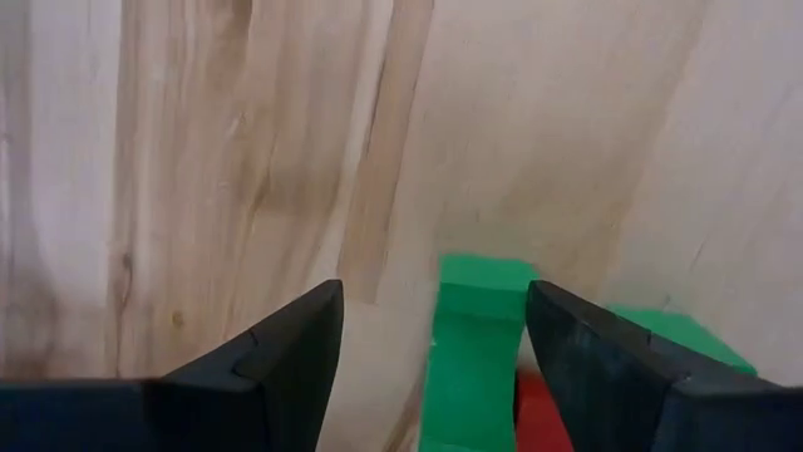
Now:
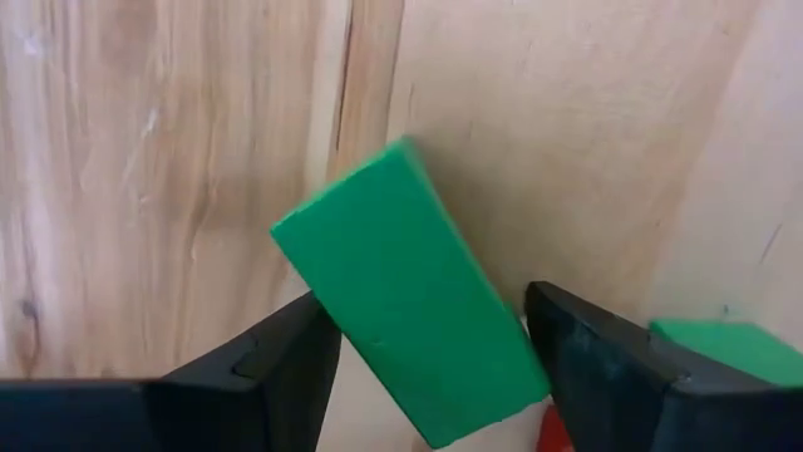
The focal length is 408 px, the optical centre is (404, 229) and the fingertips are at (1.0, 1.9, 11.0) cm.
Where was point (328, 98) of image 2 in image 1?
[363, 115]
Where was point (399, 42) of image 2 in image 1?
[418, 74]
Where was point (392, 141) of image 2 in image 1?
[407, 152]
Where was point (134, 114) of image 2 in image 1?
[222, 123]
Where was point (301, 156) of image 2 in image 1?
[340, 157]
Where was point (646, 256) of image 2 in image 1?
[603, 252]
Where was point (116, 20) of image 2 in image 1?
[219, 54]
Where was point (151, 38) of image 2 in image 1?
[241, 69]
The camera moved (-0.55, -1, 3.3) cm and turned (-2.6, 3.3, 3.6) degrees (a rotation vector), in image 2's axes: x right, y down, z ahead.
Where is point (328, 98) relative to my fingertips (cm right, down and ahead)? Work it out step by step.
Match in image 1: (363, 115)
Lens distortion: small
Corrected for the turn = (363, 115) rotated by (2.6, -3.3, -3.6) degrees = (331, 97)
Disparity in x = 331 - 328 = 3 px, too small to triangulate
Depth by eye: about 9.9 cm
Right of the camera = (x - centre x) * depth / focal length = (328 - 404) * 9.9 / 408 = -1.8 cm
Down from the camera = (y - centre y) * depth / focal length = (98 - 229) * 9.9 / 408 = -3.2 cm
From the fingertips = (right, down, depth) - fingertips = (-1.8, -3.2, 9.9) - (1.0, 1.9, 11.0) = (-2.8, -5.1, -1.1) cm
Would closing now pinch that exact spot? no
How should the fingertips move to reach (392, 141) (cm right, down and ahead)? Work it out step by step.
Match in image 1: (407, 152)
Lens distortion: small
Corrected for the turn = (407, 152) rotated by (2.6, -3.3, -3.6) degrees = (378, 133)
Disparity in x = 378 - 392 = -14 px
Pixels from centre = 378 - 404 = -26 px
Depth = (focal length * move right - pixels from centre * move ahead) / disparity = (408 * (-0.55) - (-26) * 3.3) / (-14) = (-224.4 - (-85.8)) / (-14) = -138.6 / (-14) = 9.9 cm
Right of the camera = (x - centre x) * depth / focal length = (392 - 404) * 9.9 / 408 = -0.3 cm
Down from the camera = (y - centre y) * depth / focal length = (141 - 229) * 9.9 / 408 = -2.1 cm
From the fingertips = (right, down, depth) - fingertips = (-0.3, -2.1, 9.9) - (1.0, 1.9, 11.0) = (-1.3, -4.0, -1.1) cm
Would closing now pinch that exact spot? no
